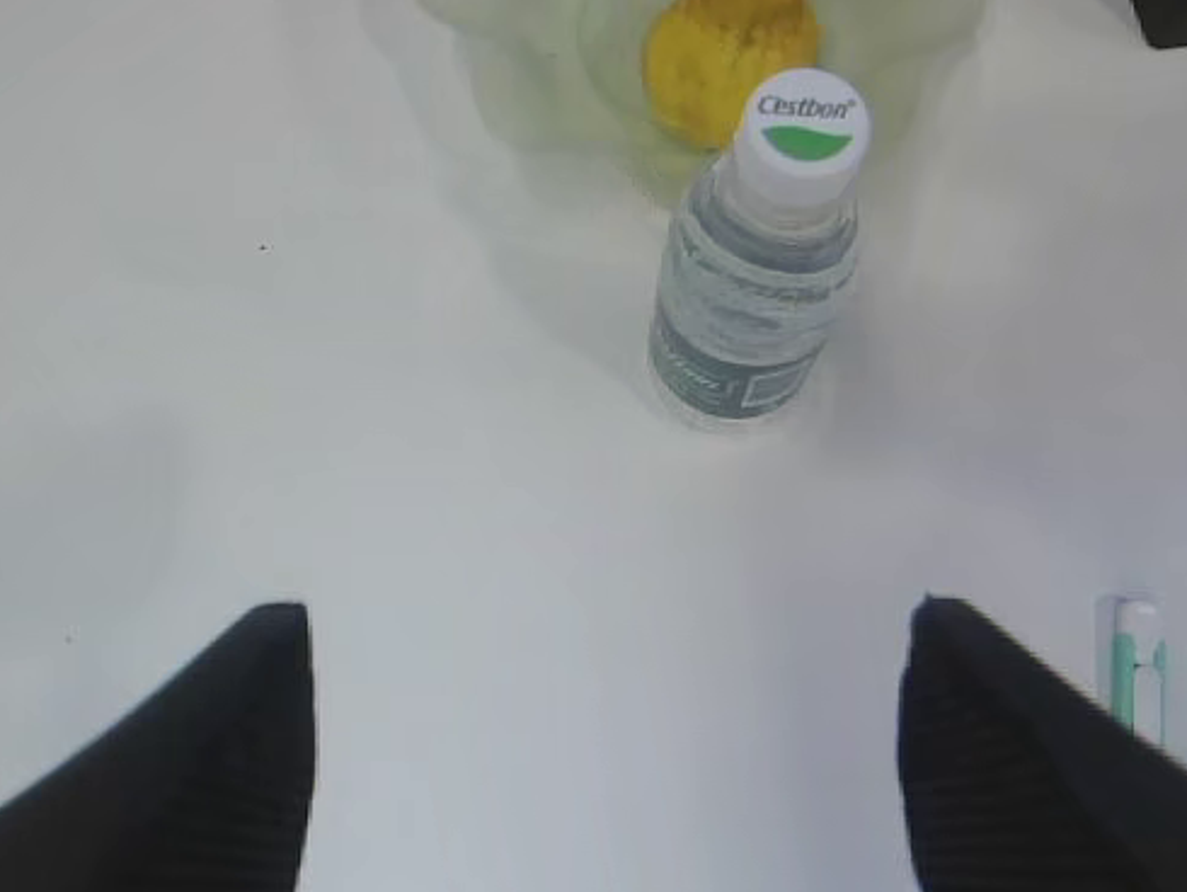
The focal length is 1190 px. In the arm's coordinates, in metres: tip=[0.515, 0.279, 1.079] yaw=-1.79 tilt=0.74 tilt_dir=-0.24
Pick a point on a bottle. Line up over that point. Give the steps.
Bottle: at (764, 229)
Going straight down, the gripper lands at: (573, 789)
Error right in the picture ≈ 0.047 m
Error up in the picture ≈ 0.133 m
Picture right, in the arm's axes = (cos(yaw), sin(yaw)) = (cos(-1.79), sin(-1.79)) = (-0.217, -0.976)
Picture up, in the arm's axes = (-sin(yaw), cos(yaw)) = (0.976, -0.217)
Move = error right × picture right + error up × picture up = 0.047 × (-0.217, -0.976) + 0.133 × (0.976, -0.217) = (0.120, -0.075) m
Goal = tip + move = (0.515, 0.279) + (0.120, -0.075) = (0.635, 0.204) m
Distance to move = √(0.120² + (-0.075)²) = 0.142 m
Lined up to begin with (within 0.02 m)? 0.142 ≥ 0.02, so no
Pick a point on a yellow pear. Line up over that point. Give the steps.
Yellow pear: at (742, 25)
Going straight down, the gripper lands at: (573, 789)
Error right in the picture ≈ 0.057 m
Error up in the picture ≈ 0.259 m
Picture right, in the arm's axes = (cos(yaw), sin(yaw)) = (cos(-1.79), sin(-1.79)) = (-0.217, -0.976)
Picture up, in the arm's axes = (-sin(yaw), cos(yaw)) = (0.976, -0.217)
Move = error right × picture right + error up × picture up = 0.057 × (-0.217, -0.976) + 0.259 × (0.976, -0.217) = (0.240, -0.112) m
Goal = tip + move = (0.515, 0.279) + (0.240, -0.112) = (0.755, 0.167) m
Distance to move = √(0.240² + (-0.112)²) = 0.265 m
Lined up to begin with (within 0.02 m)? 0.265 ≥ 0.02, so no
